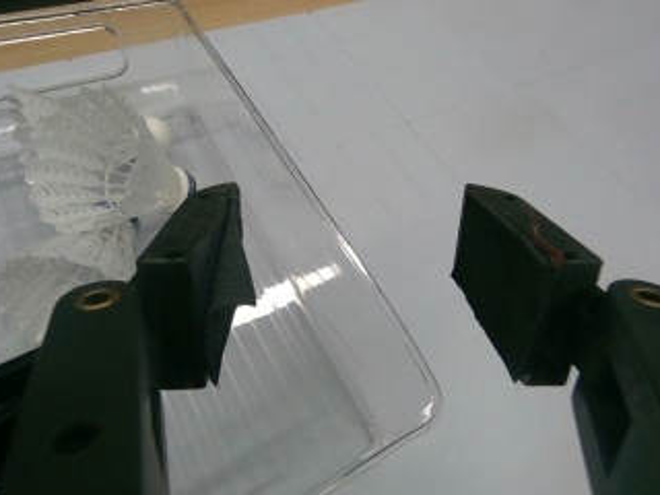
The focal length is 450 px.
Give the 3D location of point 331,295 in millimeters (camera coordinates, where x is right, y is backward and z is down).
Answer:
(1, -248, 27)

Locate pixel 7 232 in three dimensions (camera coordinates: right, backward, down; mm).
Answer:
(-176, -242, -8)

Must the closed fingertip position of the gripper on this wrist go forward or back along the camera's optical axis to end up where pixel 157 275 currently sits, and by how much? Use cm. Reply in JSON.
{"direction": "back", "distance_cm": 3.0}

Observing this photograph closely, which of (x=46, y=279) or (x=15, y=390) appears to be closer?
(x=15, y=390)

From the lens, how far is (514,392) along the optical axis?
9.22 inches

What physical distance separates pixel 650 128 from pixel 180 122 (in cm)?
37.8

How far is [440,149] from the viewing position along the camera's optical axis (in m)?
0.324

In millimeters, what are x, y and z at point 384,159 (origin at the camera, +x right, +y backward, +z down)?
(38, -311, -61)

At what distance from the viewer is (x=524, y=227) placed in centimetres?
8.9

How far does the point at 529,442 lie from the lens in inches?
8.72

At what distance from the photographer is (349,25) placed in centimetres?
39.1

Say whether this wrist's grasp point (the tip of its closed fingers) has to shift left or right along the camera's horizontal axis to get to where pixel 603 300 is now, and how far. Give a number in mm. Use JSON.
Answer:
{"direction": "right", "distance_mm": 42}

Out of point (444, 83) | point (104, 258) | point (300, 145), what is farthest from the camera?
point (444, 83)

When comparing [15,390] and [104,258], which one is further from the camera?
[104,258]

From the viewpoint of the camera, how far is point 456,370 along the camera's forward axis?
9.30 inches

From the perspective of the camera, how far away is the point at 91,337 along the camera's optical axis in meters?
0.066

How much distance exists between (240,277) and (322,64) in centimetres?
29.5

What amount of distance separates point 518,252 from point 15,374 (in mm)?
90

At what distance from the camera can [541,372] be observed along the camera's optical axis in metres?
0.086

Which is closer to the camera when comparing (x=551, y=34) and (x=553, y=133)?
(x=553, y=133)

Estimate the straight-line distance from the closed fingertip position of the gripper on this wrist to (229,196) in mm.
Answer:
29

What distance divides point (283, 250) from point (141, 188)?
0.083m

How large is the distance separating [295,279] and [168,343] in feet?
0.556

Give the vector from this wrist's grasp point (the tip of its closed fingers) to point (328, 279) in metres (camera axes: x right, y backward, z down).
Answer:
(-0.005, -0.146, 0.023)

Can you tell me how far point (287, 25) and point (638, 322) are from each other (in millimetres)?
378

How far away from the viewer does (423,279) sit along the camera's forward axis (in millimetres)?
263

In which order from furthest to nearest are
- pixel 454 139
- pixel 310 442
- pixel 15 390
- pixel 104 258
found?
pixel 454 139 > pixel 310 442 > pixel 104 258 > pixel 15 390
